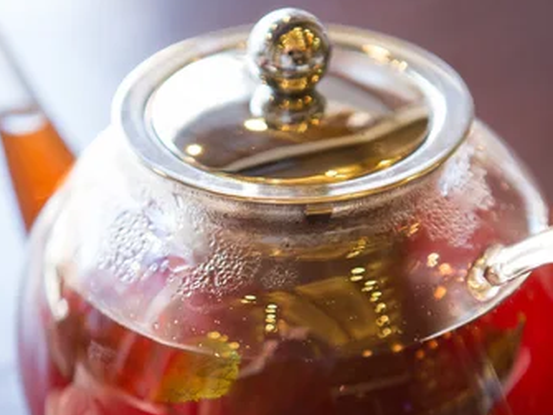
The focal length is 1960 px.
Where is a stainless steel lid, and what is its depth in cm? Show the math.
Location: (293, 111)
Opposite edges: (114, 111), (471, 111)
Size in the image = 471 - 114 = 357 px
Actual size ≈ 8.5 cm
Distance = focal length × actual size / size in the image = 1960 × 8.5 / 357 = 46.7 cm
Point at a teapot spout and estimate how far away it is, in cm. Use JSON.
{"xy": [9, 106], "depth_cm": 53.9}
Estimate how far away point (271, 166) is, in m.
0.452
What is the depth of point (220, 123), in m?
0.466
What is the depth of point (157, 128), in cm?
47.0
